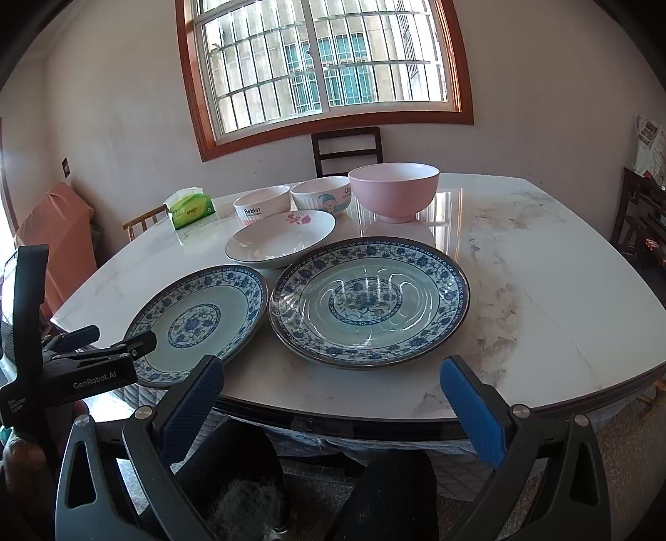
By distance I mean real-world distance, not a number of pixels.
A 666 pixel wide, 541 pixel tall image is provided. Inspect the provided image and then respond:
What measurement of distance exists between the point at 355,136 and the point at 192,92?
101.0cm

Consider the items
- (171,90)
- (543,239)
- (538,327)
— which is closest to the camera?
(538,327)

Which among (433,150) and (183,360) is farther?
(433,150)

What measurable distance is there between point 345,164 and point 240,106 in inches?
32.51

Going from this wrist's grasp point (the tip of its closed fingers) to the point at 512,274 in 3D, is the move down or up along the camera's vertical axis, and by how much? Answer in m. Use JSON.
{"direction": "up", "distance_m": 0.047}

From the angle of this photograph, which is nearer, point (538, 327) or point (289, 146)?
point (538, 327)

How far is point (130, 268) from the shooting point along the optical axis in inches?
18.85

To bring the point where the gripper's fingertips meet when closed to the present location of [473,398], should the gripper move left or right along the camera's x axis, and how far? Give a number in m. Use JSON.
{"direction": "right", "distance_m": 0.048}

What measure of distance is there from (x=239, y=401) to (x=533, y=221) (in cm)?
52.4

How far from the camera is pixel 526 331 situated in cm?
18.4

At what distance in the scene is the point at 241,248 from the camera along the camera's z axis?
385 mm

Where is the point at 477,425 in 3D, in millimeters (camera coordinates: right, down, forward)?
(50, 49, 68)

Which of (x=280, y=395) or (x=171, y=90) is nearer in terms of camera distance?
(x=280, y=395)

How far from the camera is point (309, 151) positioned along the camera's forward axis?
1.210 meters

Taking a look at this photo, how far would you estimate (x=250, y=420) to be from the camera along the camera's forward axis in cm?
18.1

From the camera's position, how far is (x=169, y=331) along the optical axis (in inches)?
10.21

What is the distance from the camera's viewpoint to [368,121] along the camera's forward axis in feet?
3.534

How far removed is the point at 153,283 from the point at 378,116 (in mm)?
1196

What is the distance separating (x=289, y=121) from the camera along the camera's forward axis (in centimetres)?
119.6

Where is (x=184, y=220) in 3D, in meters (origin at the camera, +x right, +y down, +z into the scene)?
(-0.418, -0.178, 0.626)

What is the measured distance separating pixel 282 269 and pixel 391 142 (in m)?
1.106

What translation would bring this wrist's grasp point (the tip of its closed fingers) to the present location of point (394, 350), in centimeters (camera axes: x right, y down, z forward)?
(4.7, 1.5, 5.9)

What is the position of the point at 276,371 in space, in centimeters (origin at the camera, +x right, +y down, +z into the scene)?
(-4.7, 7.5, 20.5)

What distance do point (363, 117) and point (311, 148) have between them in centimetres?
31.7

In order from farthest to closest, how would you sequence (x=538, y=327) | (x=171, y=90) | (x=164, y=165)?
(x=164, y=165)
(x=171, y=90)
(x=538, y=327)

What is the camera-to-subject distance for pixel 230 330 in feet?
0.802

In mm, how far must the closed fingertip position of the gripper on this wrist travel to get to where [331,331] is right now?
97
